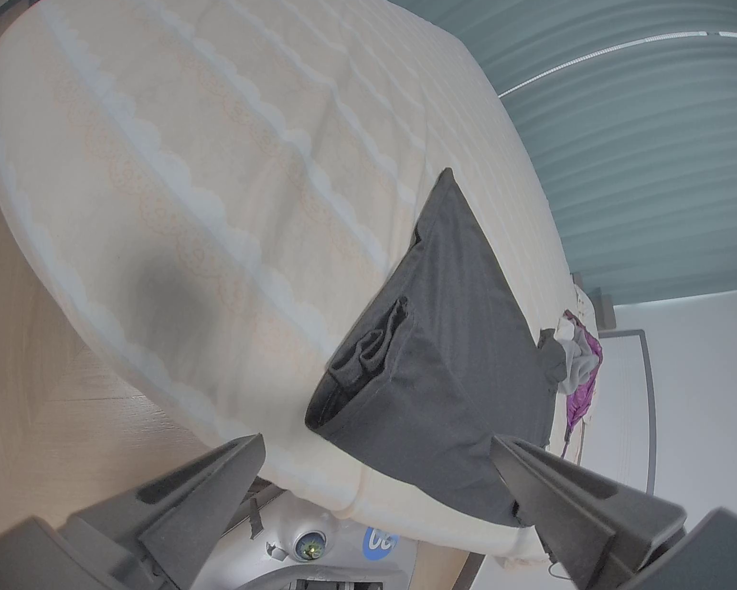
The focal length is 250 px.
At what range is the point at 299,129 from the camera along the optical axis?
15.8 centimetres

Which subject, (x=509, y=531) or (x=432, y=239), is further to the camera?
(x=509, y=531)

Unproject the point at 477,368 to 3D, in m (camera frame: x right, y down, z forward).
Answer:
(0.123, 0.081, 0.257)

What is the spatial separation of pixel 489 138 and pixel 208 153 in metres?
0.624

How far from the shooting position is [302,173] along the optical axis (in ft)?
0.507

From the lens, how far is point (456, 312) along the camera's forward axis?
0.802ft

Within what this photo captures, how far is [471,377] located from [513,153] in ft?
2.725

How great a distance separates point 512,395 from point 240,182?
0.407 metres

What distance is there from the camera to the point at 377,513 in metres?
0.162

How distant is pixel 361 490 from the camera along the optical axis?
152 mm

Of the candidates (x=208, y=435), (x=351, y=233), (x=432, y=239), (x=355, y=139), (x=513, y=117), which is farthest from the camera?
(x=513, y=117)

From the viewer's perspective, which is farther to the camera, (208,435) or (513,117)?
(513,117)

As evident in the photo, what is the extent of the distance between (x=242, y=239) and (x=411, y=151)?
21.2 centimetres

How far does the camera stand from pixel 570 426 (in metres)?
0.682

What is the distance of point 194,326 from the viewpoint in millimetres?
103

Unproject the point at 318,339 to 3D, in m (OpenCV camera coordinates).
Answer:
(-0.030, 0.026, 0.144)

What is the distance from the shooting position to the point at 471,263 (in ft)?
0.935

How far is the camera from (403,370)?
174mm

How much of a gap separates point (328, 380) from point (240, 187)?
0.121 meters

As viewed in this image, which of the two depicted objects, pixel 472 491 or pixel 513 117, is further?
pixel 513 117

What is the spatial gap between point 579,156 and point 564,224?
474 mm

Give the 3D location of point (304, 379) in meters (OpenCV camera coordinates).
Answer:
(-0.037, 0.048, 0.134)

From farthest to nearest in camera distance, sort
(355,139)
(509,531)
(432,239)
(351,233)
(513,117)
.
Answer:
(513,117)
(509,531)
(432,239)
(355,139)
(351,233)
